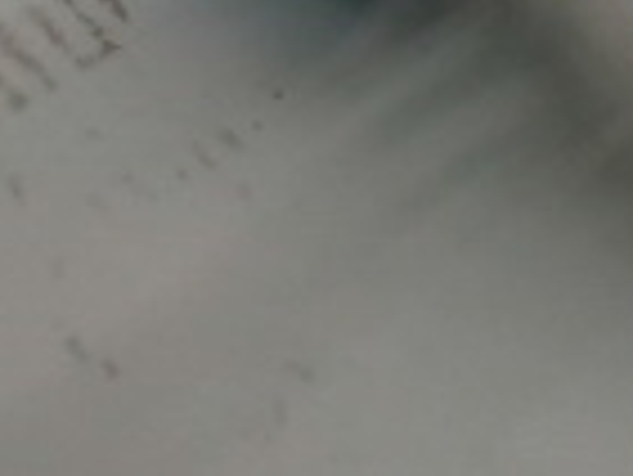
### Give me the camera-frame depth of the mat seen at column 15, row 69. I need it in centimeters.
roughly 25.7 centimeters

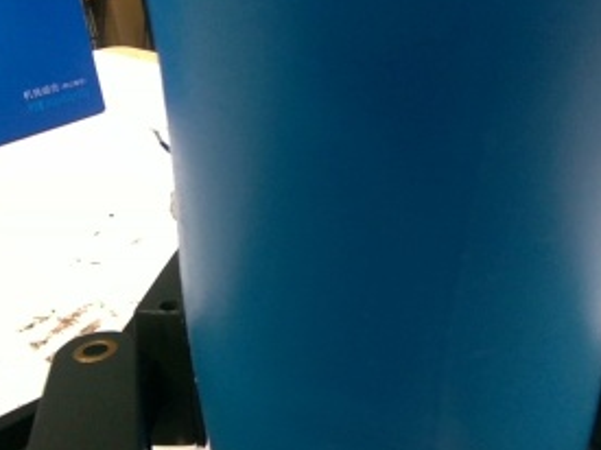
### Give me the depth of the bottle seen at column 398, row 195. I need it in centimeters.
roughly 4.2 centimeters

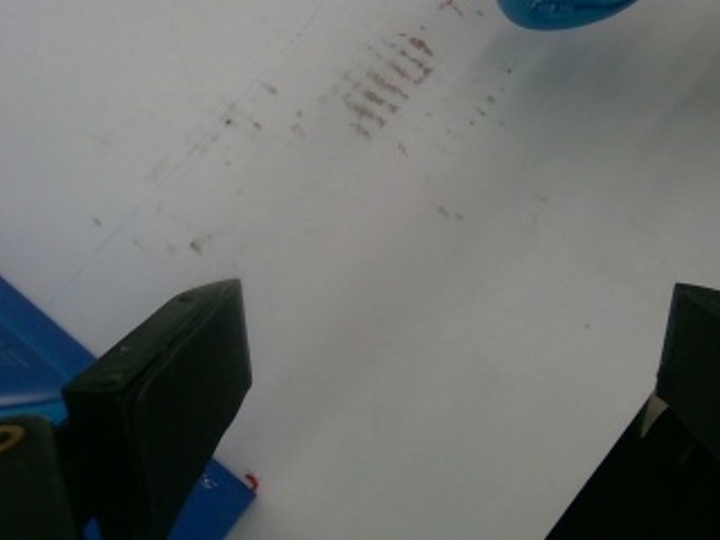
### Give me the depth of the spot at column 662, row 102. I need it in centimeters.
roughly 29.0 centimeters

